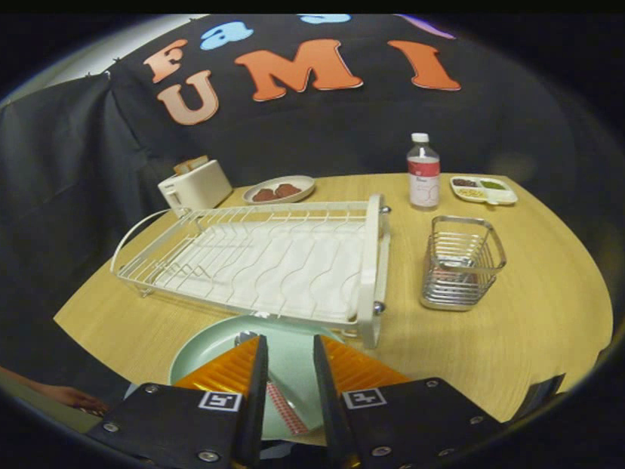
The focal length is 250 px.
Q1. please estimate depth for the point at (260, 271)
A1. Its depth is about 15.2in.

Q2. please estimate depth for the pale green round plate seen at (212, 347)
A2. Its depth is about 9.7in.

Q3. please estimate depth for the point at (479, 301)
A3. Its depth is about 9.7in.

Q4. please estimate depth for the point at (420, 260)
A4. Its depth is about 13.6in.

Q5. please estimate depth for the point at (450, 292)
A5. Its depth is about 9.2in.

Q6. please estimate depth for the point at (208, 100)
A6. Its depth is about 29.9in.

